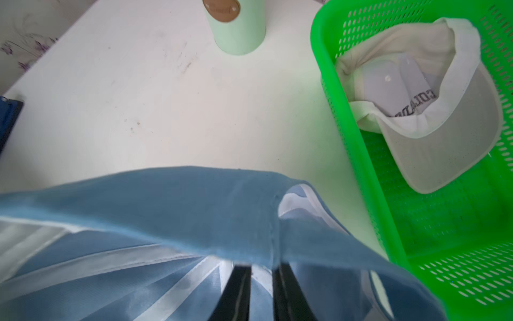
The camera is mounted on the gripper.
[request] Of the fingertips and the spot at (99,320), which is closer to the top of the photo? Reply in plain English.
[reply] The fingertips are nearer the top of the photo than the spot at (99,320).
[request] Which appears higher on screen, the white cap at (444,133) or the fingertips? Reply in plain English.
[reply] The white cap at (444,133) is higher in the frame.
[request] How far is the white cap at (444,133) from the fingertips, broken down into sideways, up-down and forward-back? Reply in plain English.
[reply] Move 10.4 inches to the right, 0.2 inches up and 7.3 inches forward.
